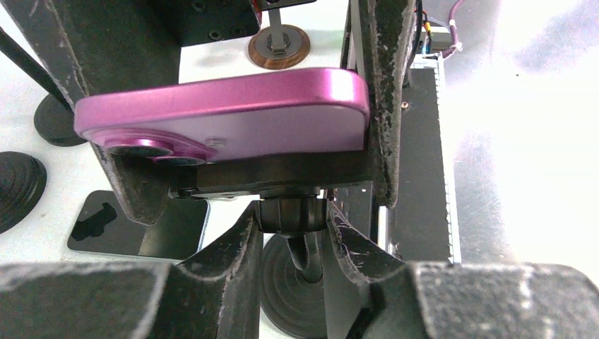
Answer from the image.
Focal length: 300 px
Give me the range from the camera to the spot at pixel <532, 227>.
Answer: 30.2 cm, roughly.
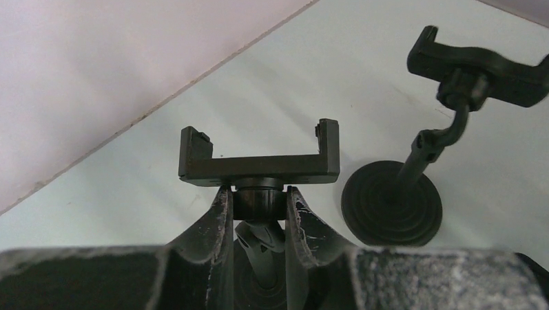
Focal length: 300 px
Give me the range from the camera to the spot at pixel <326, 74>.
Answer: 47.3 cm, roughly.
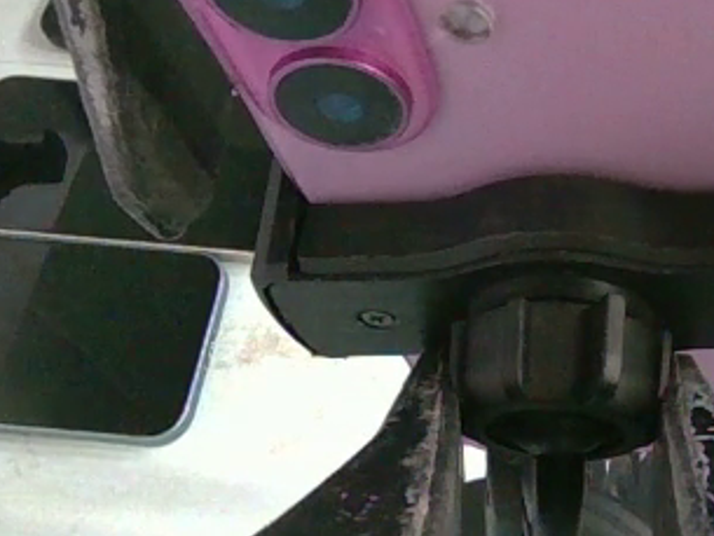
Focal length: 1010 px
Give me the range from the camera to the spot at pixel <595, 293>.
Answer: 11.7 cm, roughly.
